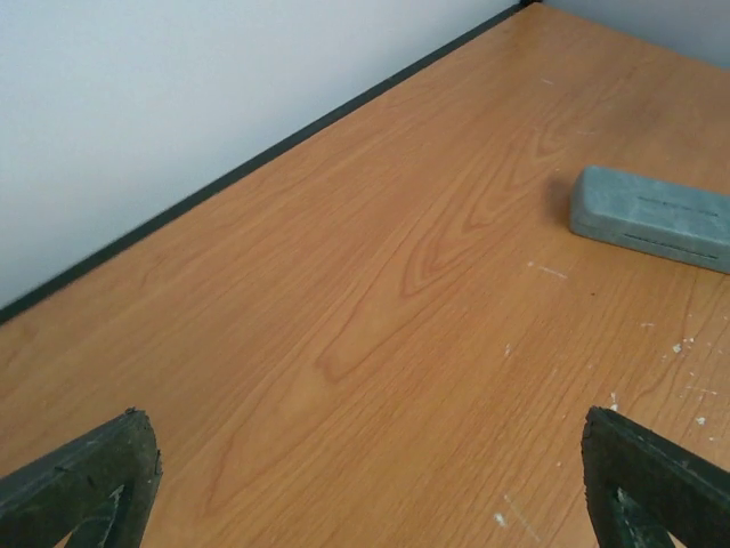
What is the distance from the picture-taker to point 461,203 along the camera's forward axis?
42.3cm

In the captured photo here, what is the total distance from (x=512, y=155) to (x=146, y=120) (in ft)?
1.158

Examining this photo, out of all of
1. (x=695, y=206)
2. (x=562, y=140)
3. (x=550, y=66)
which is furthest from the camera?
(x=550, y=66)

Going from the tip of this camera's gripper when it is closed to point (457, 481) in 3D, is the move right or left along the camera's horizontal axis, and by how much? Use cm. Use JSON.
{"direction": "right", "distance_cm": 5.8}

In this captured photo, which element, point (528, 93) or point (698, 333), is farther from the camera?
point (528, 93)

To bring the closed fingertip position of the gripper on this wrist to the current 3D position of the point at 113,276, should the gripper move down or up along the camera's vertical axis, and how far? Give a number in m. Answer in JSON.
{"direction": "up", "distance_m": 0.034}

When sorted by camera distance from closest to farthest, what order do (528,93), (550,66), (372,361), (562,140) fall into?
(372,361)
(562,140)
(528,93)
(550,66)

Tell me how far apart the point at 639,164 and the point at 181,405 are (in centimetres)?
49.6

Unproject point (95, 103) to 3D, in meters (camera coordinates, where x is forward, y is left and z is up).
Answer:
(0.321, 0.194, 0.125)

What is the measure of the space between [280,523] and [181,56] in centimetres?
34.7

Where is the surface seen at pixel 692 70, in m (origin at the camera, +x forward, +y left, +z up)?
(0.603, -0.453, 0.280)

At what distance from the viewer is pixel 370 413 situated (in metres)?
0.298

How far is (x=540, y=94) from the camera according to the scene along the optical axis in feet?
1.798

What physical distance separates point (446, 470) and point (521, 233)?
0.223 metres

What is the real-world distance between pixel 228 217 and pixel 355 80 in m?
0.256

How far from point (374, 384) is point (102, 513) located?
0.238 metres

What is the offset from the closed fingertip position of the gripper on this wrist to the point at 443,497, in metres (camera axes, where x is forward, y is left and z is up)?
(0.173, -0.048, -0.099)

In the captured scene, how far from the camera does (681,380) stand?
322mm

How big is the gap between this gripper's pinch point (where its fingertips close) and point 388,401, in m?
0.215

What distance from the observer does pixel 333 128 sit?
1.592 ft

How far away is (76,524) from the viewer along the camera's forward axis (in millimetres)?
74

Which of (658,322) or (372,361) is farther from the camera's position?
(658,322)

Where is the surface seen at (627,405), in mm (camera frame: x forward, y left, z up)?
(309, -187, -91)

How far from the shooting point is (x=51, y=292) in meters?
0.344

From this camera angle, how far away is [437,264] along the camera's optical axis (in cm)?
37.8

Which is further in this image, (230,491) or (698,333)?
(698,333)

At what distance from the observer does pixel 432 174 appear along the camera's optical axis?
1.468 feet
